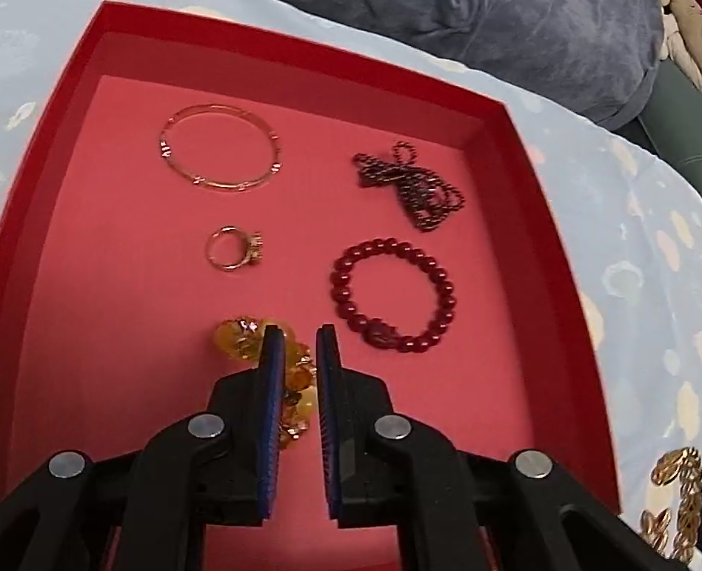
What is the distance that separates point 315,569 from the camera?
0.499ft

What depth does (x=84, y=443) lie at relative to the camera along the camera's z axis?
0.136 meters

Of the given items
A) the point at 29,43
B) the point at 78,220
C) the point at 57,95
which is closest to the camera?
the point at 57,95

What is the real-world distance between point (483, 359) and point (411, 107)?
0.149 m

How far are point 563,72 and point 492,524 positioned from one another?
1.014 meters

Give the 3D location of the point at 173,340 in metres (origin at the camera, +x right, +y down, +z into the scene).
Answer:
(-0.068, 0.023, 0.168)

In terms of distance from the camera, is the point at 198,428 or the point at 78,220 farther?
the point at 78,220

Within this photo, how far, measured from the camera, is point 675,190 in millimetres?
484

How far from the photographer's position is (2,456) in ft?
0.378

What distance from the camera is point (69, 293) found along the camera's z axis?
155mm

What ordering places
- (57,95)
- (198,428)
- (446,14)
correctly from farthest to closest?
(446,14) → (57,95) → (198,428)

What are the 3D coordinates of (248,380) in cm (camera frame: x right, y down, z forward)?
(-2.3, 2.2, 10.3)

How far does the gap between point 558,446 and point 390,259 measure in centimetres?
13.0

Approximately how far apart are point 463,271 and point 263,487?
7.64 inches

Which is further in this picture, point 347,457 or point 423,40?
point 423,40

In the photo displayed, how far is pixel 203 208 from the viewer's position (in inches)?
7.75

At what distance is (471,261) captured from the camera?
0.254 metres

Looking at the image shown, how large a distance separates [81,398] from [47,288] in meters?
0.046

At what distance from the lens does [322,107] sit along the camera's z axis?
0.247 metres

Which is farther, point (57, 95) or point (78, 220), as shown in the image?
point (78, 220)

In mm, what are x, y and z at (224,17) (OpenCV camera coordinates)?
(-84, -181, 263)

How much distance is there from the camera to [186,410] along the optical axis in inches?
6.25

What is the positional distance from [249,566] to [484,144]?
263mm
